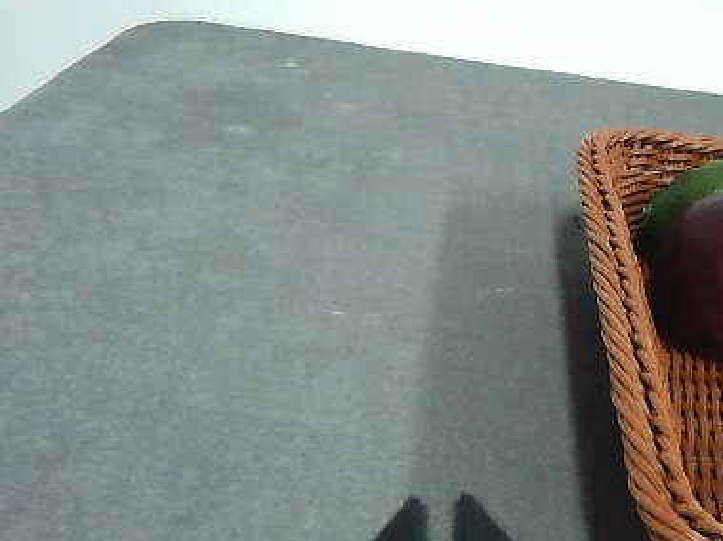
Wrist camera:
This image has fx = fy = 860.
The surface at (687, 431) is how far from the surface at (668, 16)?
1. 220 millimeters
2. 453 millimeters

2

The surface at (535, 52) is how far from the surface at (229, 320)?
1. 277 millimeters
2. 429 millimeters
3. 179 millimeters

2

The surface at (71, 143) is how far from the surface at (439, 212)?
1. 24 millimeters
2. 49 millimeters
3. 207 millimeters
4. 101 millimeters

3

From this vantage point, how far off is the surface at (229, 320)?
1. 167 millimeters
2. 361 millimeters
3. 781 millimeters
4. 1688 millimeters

2

